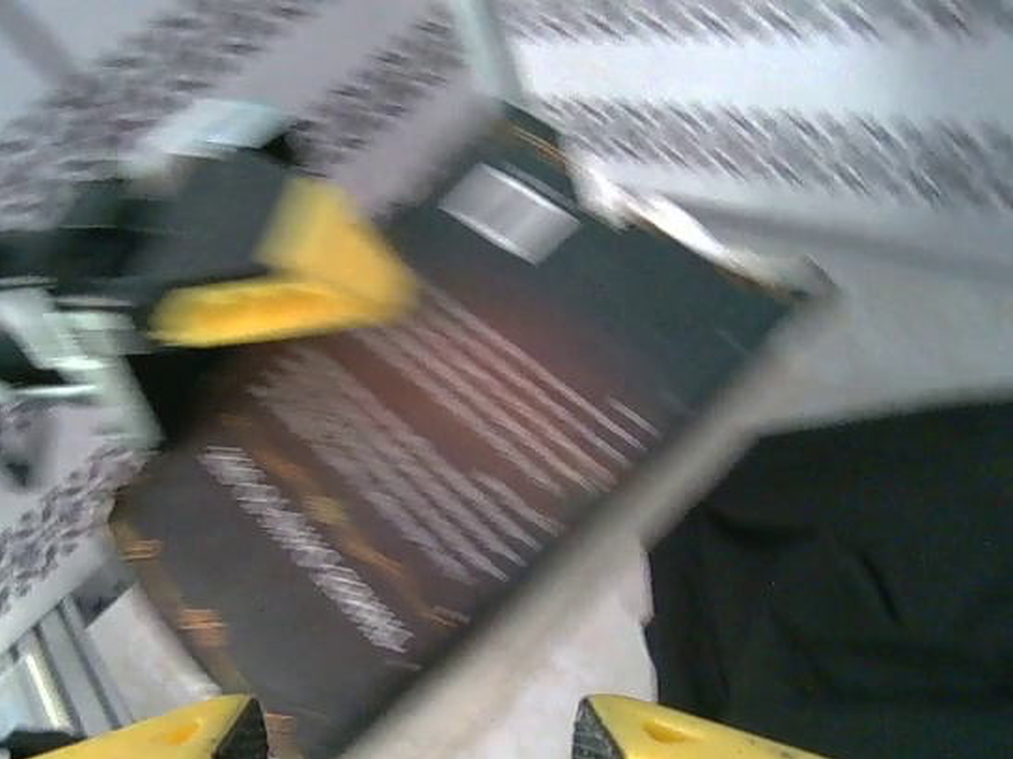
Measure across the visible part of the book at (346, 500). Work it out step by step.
True size: about 18.4 cm
Edge pixels: (188, 648), (641, 228)
Apparent size = sqrt((641 - 188)^2 + (648 - 228)^2) = 618 px
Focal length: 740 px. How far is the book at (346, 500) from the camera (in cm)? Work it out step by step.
Distance = focal length * true size / apparent size = 740 * 18.4 / 618 = 22.0 cm
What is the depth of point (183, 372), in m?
0.229
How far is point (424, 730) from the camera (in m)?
0.197
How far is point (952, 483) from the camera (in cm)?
37.9
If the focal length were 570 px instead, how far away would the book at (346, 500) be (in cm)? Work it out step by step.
Distance = focal length * true size / apparent size = 570 * 18.4 / 618 = 17.0 cm
